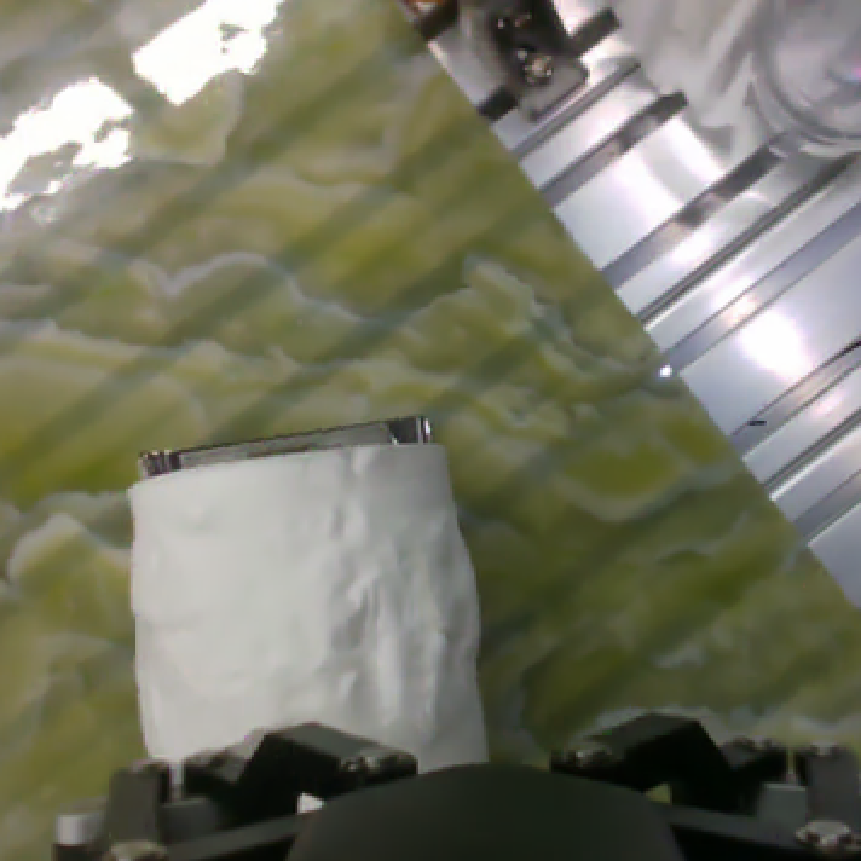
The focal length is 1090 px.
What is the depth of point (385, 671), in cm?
29.2
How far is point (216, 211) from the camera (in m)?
0.410
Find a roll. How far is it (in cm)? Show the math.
Pixel: (303, 615)
Opposite edges: (134, 611), (474, 589)
Apparent size = √((474 − 134)² + (611 − 589)²) = 341 px
Actual size ≈ 9.6 cm
Depth = focal length × actual size / apparent size = 1090 × 9.6 / 341 = 30.7 cm
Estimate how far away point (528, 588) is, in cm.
40.3
